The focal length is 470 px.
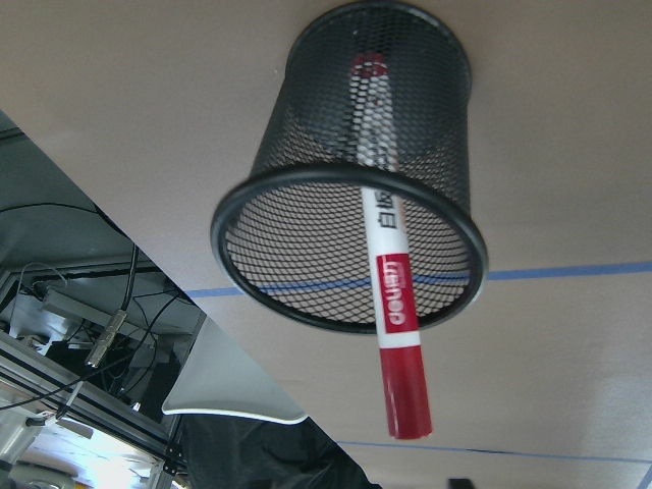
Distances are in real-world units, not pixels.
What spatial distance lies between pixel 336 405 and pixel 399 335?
45.2 centimetres

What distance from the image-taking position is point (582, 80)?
7.74 inches

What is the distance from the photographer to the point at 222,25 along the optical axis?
0.205m

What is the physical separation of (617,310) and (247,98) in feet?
0.914

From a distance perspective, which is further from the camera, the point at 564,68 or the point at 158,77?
the point at 158,77

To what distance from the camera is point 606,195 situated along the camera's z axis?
9.59 inches

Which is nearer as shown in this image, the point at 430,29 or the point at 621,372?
the point at 430,29

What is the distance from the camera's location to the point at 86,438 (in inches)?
42.58

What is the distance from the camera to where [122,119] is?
261 mm

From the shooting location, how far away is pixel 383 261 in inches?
6.20

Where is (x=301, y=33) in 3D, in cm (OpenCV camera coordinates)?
(-1.1, -9.1, 20.2)

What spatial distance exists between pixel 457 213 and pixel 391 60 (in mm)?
69

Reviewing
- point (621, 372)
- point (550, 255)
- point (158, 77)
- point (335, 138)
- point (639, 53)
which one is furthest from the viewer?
point (621, 372)

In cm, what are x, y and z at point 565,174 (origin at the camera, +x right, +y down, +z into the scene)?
(12.1, -3.6, 23.8)

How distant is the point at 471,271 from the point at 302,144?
2.68 inches

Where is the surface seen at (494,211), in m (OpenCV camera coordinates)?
(0.095, -0.020, 0.267)

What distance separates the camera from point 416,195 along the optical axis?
0.407ft

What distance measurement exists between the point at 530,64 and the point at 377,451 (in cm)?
63.9

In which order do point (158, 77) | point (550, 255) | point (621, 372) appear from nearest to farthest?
1. point (158, 77)
2. point (550, 255)
3. point (621, 372)

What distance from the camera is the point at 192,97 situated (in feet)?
0.789

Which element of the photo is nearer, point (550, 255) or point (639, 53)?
point (639, 53)

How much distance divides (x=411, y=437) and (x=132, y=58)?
20.8 centimetres

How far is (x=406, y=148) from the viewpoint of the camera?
0.148m
